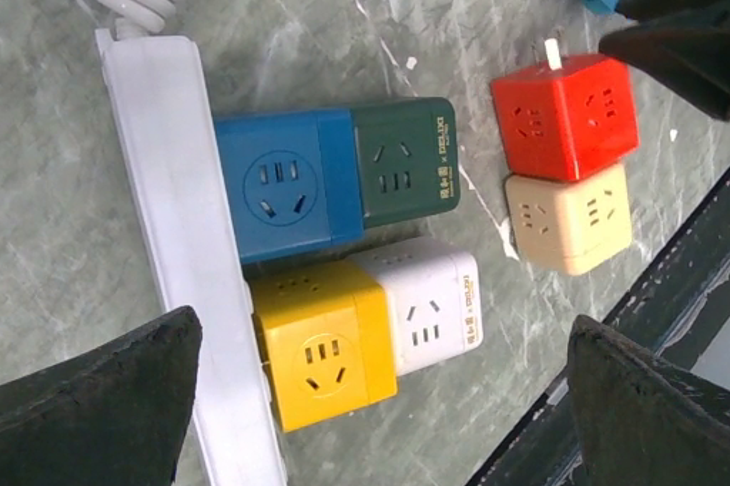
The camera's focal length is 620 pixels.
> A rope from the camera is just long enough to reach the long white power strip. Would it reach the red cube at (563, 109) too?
no
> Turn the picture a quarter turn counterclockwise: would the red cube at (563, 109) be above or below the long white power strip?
above
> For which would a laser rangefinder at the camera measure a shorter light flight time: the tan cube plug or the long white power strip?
the long white power strip
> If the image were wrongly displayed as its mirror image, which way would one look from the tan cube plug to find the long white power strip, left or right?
right
